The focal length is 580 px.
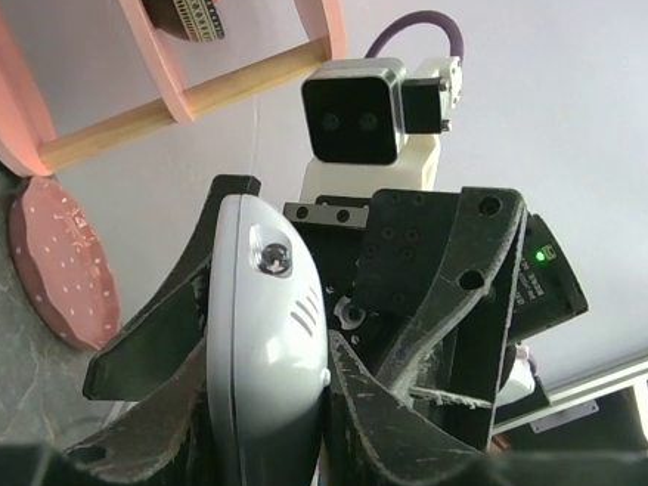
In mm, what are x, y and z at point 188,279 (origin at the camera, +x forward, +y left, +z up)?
(217, 52, -14)

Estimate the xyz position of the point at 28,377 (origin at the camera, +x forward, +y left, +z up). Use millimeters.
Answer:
(464, 248, -113)

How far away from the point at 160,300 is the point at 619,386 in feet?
2.816

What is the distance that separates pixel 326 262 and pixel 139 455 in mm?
188

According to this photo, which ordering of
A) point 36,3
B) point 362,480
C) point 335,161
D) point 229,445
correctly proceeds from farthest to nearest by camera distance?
point 36,3 > point 335,161 > point 229,445 > point 362,480

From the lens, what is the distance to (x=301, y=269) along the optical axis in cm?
9.9

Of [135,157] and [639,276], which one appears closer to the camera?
[135,157]

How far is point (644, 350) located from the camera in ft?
2.944

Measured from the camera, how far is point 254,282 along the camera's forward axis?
0.092 metres

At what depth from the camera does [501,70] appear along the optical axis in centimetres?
77.7

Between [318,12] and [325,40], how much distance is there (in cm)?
2.6

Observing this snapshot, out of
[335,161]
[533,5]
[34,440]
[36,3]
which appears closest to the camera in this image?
[335,161]

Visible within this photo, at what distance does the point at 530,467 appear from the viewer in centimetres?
3.4

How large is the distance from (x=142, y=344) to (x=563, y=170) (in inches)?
29.45

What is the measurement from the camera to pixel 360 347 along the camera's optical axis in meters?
0.237

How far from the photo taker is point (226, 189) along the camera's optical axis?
25.6 centimetres

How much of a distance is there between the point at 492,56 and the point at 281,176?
31.3 centimetres

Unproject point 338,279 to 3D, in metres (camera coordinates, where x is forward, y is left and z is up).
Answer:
(0.252, -0.006, -0.016)

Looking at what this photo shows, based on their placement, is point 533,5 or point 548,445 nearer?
point 533,5

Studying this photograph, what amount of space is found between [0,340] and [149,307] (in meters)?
0.320

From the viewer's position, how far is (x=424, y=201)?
233mm

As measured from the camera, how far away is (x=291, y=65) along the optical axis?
23.72 inches
